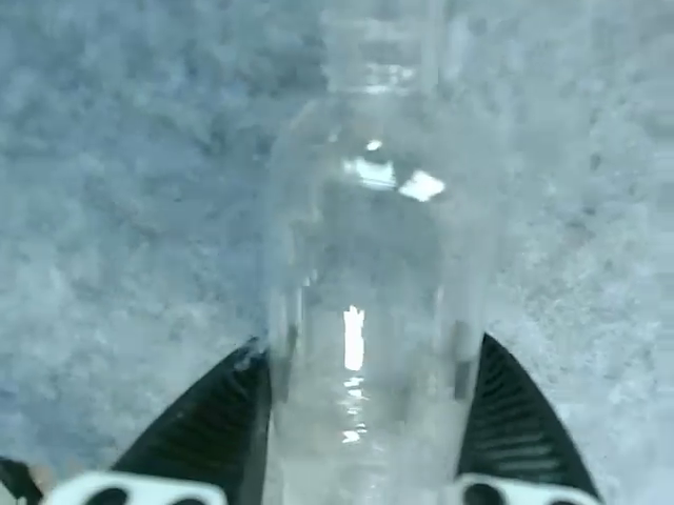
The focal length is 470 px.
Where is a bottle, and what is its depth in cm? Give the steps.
Pixel: (384, 210)
Endpoints: (266, 250), (494, 255)
Size in pixels = √((494 − 266)² + (255 − 250)²) = 228 px
Actual size ≈ 5.3 cm
Distance = focal length × actual size ÷ size in pixels = 470 × 5.3 ÷ 228 = 10.9 cm
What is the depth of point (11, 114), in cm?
10.0
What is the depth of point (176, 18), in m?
0.092
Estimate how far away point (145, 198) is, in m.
0.108
